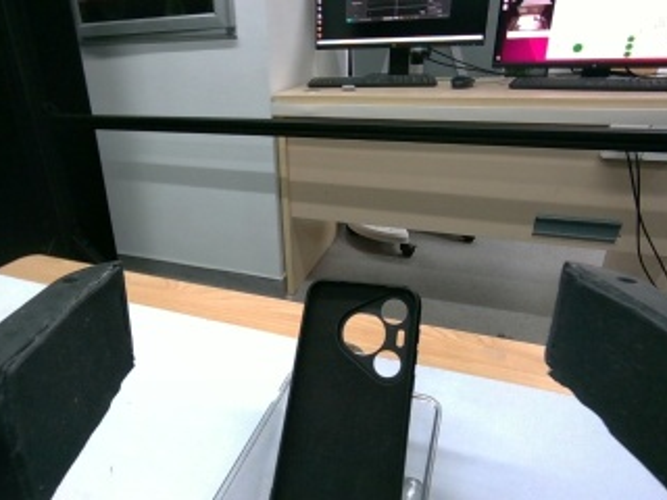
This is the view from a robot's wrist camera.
please estimate depth for the case @ 347,403
Round it. Answer: 29 centimetres
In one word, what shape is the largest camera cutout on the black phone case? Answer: Circle
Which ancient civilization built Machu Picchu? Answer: Machu Picchu was built by the Inca civilization.
At what distance from the camera does the point at 203,119 appear? Round it. Answer: 119 centimetres
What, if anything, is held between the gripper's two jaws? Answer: The gripper isn't holding anything; its jaws are open.
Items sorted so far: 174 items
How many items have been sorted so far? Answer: 174 items
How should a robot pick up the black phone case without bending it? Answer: Grip it gently by its two long side edges and lift it slowly.
Can you see whether the point at 67,36 or the point at 221,351 is farther from the camera? Answer: The point at 67,36
